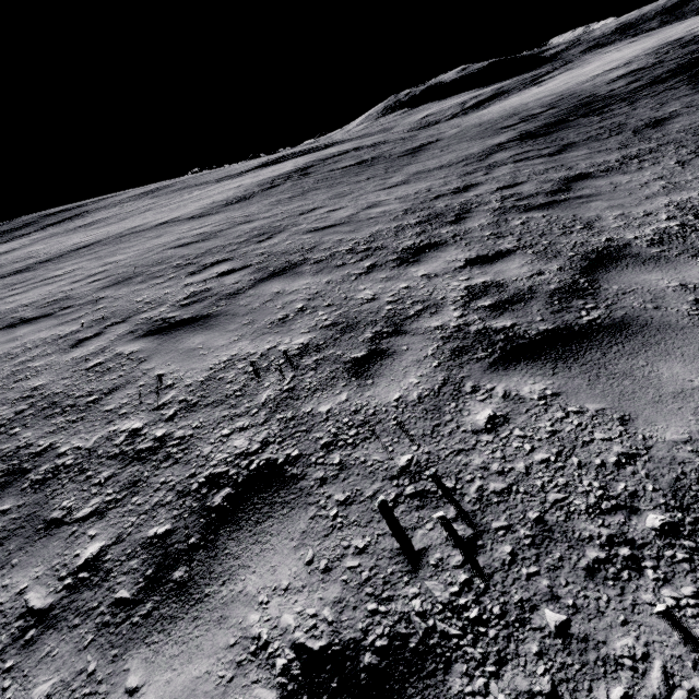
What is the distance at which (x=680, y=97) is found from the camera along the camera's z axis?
34.2 ft

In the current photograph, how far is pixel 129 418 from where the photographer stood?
113 inches

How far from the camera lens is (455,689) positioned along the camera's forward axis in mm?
1161

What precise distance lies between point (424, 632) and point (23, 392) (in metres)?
4.49

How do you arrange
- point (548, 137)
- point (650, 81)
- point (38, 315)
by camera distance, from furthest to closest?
point (650, 81), point (548, 137), point (38, 315)

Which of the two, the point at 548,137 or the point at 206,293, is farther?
the point at 548,137

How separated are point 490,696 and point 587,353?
2.05 meters

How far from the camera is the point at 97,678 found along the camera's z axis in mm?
1401

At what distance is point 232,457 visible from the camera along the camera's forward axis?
7.45ft

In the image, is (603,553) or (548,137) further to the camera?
(548,137)

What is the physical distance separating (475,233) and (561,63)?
43.0m

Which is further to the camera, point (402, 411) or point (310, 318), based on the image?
point (310, 318)

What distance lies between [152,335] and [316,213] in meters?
6.11

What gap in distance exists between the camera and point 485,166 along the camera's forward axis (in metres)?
9.91

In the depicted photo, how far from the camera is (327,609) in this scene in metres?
1.43

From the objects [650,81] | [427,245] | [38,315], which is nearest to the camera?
[427,245]

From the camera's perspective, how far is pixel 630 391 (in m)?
2.04

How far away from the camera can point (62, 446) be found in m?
2.76

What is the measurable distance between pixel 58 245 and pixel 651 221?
27172mm

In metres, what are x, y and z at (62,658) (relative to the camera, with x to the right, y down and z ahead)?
(-1.22, 1.32, 1.49)

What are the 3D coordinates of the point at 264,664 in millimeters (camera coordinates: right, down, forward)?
(-321, 1196, 1326)

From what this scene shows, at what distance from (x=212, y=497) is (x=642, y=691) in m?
1.96

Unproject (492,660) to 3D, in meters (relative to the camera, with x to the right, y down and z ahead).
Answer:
(0.49, 1.07, 1.20)
